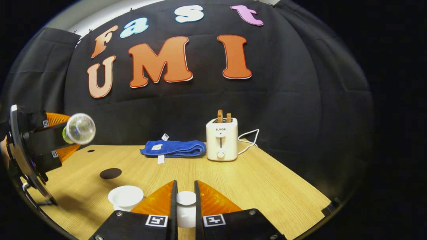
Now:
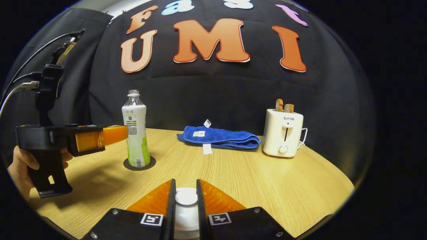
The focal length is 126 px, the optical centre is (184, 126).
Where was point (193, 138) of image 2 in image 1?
[151, 151]
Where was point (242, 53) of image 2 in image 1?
[186, 72]
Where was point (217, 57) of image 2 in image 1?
[164, 79]
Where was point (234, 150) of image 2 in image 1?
[183, 158]
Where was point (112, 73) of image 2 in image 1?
[83, 98]
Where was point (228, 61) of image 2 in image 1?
[174, 82]
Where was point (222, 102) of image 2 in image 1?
[173, 118]
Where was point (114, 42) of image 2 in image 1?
[81, 66]
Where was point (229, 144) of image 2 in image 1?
[178, 154]
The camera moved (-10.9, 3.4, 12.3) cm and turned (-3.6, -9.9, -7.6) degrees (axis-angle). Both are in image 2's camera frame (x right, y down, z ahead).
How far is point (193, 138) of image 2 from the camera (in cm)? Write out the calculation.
Match in image 1: (151, 151)
Lens distortion: too large to triangulate
Depth ≈ 51.9 cm
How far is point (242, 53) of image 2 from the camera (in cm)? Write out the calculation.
Match in image 1: (186, 72)
Lens distortion: too large to triangulate
Depth ≈ 43.9 cm
